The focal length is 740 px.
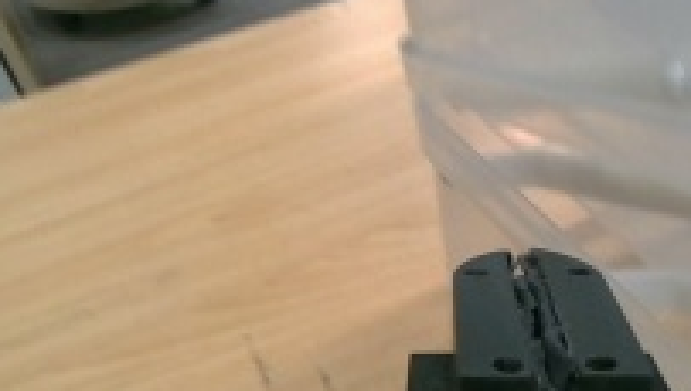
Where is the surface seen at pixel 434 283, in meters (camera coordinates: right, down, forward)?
(0.039, 0.038, 0.315)

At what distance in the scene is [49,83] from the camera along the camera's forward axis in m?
1.704

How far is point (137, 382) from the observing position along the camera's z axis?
0.298m

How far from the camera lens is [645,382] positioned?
0.241 feet

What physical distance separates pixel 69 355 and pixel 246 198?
112 millimetres

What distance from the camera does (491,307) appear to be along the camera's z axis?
0.308 feet

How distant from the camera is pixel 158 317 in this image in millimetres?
324

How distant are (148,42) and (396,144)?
1.505m

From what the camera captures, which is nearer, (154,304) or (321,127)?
(154,304)

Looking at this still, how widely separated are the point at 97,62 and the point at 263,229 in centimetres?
150.4

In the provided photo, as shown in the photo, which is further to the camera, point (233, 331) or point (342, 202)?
point (342, 202)

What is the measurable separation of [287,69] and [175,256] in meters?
0.165

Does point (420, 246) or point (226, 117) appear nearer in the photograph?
point (420, 246)

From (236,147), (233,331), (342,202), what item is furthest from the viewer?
(236,147)

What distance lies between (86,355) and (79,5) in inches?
66.34

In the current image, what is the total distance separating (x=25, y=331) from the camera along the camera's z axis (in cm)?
32.8

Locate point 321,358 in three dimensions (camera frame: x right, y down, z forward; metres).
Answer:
(-0.009, 0.065, 0.293)

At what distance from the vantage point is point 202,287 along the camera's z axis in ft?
1.098

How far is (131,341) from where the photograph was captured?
315 mm

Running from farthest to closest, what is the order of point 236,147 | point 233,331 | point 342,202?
point 236,147 > point 342,202 > point 233,331

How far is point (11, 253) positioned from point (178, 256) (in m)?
0.083

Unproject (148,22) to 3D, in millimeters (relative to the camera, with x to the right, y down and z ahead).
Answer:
(-459, -407, 1873)

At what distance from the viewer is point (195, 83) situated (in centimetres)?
47.2
